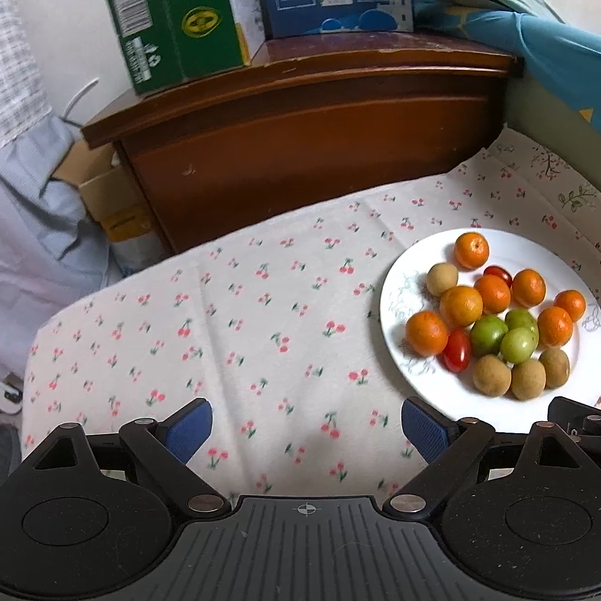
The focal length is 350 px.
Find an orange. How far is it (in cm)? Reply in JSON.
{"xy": [426, 333], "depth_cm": 21.8}
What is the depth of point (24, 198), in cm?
36.4
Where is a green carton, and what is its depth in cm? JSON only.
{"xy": [178, 41], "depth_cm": 22.2}
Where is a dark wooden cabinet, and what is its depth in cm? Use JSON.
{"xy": [307, 138], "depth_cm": 33.8}
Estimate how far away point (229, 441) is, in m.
0.23
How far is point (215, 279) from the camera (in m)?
0.32
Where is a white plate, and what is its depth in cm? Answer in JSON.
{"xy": [593, 364], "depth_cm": 20.2}
